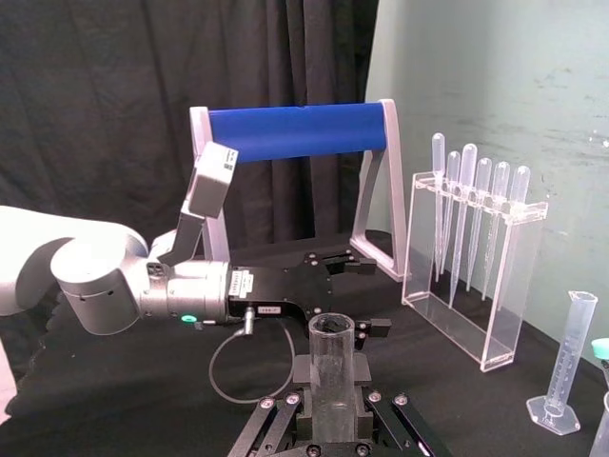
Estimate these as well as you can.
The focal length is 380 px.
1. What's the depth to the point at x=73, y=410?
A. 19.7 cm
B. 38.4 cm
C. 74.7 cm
B
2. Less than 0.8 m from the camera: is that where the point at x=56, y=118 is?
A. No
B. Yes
A
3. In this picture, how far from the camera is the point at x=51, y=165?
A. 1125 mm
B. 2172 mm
A
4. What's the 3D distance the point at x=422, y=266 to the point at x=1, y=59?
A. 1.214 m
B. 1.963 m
A
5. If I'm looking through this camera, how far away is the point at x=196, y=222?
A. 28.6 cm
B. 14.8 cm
A
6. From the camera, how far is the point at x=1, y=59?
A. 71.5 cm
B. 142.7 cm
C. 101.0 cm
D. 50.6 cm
C
